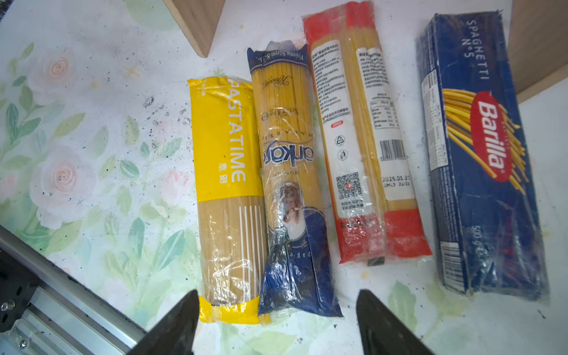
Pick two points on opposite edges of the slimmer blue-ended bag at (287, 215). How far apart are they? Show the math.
Actual span ≈ 26.6 cm
Edge pixels: (267, 50), (299, 309)
Apparent span = sqrt((299 - 267)^2 + (309 - 50)^2) = 261 px
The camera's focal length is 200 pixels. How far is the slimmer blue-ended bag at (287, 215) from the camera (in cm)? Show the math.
Depth = focal length * actual span / apparent span = 200 * 26.6 / 261 = 20.4 cm
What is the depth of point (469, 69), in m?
0.197
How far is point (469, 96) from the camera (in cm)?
19.1
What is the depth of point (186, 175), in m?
0.263
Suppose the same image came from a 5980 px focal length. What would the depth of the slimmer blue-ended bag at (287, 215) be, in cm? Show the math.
Depth = focal length * actual span / apparent span = 5980 * 26.6 / 261 = 609.5 cm
